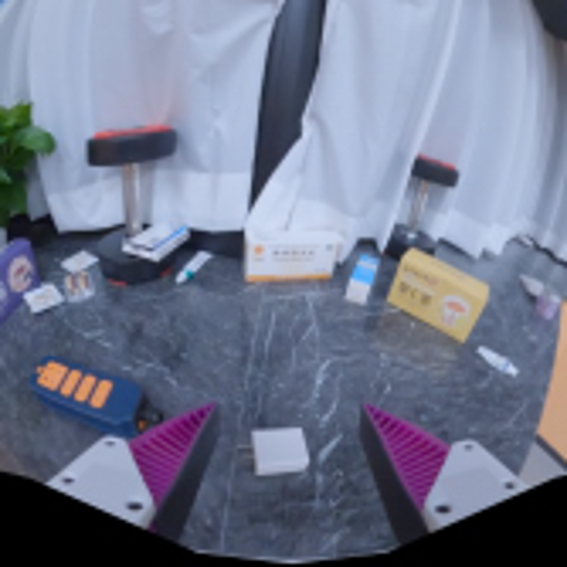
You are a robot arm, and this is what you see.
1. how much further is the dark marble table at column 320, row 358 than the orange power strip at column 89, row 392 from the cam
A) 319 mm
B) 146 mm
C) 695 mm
B
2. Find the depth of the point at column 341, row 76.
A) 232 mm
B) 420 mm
B
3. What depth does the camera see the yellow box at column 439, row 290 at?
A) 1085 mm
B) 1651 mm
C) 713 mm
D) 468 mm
D
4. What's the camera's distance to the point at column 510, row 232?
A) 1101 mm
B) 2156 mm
A
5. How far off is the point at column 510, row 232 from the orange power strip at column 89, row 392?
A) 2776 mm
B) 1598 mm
B
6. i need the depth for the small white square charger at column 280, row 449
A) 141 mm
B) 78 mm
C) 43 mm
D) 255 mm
D
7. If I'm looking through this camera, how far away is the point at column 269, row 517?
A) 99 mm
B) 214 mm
B
